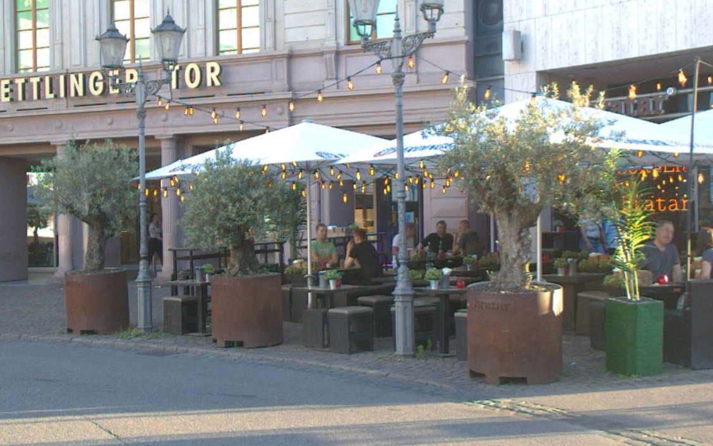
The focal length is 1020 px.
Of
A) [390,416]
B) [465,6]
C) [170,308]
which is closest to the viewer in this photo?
[390,416]

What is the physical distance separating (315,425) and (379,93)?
1441cm

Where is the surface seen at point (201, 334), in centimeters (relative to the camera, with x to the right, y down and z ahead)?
(-220, 151, 1439)

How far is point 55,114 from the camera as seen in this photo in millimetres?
24024

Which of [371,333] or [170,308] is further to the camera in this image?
[170,308]

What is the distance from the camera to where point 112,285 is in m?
15.2

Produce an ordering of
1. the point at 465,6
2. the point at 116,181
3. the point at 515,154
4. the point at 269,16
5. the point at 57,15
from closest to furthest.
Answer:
1. the point at 515,154
2. the point at 116,181
3. the point at 465,6
4. the point at 269,16
5. the point at 57,15

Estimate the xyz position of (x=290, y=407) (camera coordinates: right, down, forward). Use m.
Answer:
(-0.56, 1.47, 8.52)

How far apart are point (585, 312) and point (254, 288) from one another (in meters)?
4.39

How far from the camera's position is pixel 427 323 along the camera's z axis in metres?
12.6

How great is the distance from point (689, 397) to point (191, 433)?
439cm

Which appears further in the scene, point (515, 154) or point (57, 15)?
point (57, 15)

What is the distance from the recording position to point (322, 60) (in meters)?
22.0

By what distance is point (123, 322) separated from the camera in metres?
15.2

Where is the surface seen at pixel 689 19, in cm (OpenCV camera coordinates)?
(583, -339, 1830)

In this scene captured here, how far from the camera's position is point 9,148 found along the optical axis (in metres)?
25.2

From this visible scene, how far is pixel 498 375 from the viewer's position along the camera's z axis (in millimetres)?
10275

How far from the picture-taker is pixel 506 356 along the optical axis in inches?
402

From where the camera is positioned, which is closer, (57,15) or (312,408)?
(312,408)

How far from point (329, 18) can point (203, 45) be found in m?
3.42

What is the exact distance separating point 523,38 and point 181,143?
809 centimetres

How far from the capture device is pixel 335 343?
12636mm

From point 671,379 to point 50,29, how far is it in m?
19.4
